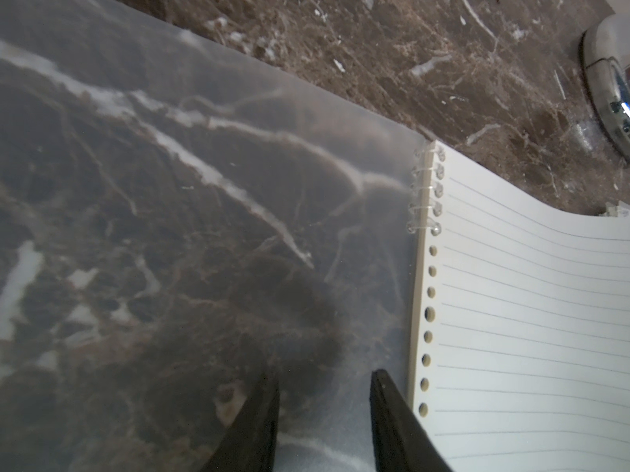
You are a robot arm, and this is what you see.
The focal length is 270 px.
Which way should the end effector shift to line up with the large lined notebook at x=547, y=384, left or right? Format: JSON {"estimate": "right"}
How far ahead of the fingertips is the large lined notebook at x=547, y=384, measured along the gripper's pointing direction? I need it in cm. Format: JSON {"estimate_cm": 4.1}
